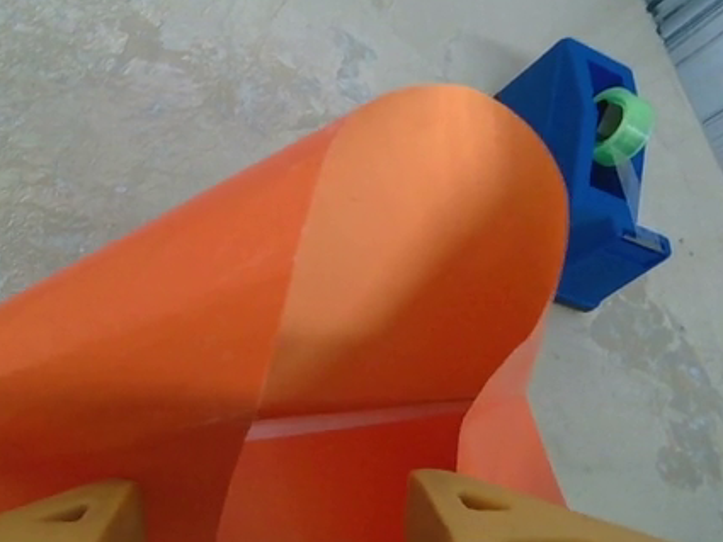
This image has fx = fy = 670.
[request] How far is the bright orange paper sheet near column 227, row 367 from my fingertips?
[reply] around 0.028 m
